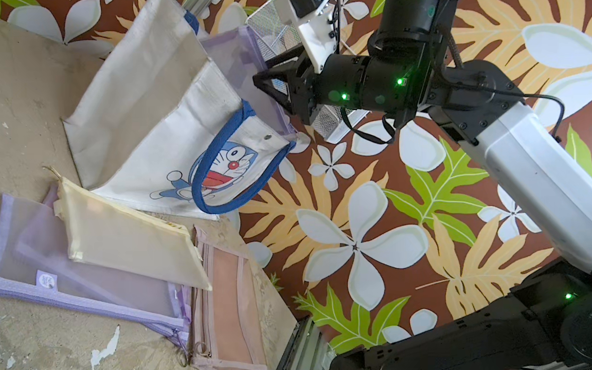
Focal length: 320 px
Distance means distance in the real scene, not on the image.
direct distance the point at (336, 339)–the point at (301, 315) - 92 millimetres.
direct distance the point at (201, 81)–the point at (40, 304) - 276 millimetres.
direct distance the point at (195, 191)–the point at (532, 296) - 432 millimetres.
the point at (195, 191) or the point at (301, 315) in front - The point at (195, 191).
camera depth of the point at (336, 339) - 755 millimetres.
closer: the point at (226, 222) or the point at (201, 81) - The point at (201, 81).
the point at (532, 296) distance from viewpoint - 415 millimetres.
the point at (40, 304) z-depth - 246 millimetres.
